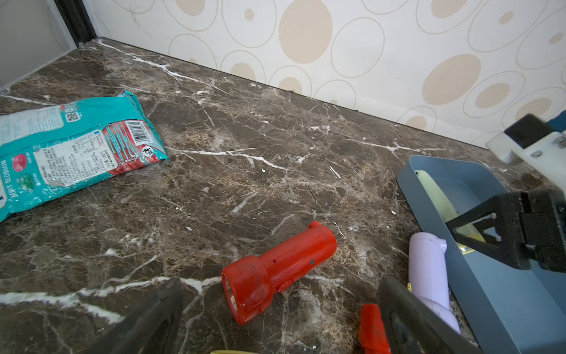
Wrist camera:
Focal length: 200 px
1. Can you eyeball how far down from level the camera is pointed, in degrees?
Approximately 50 deg
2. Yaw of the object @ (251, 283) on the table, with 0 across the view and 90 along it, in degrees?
Approximately 31 deg
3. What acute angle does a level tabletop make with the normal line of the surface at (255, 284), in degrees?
Approximately 75 deg
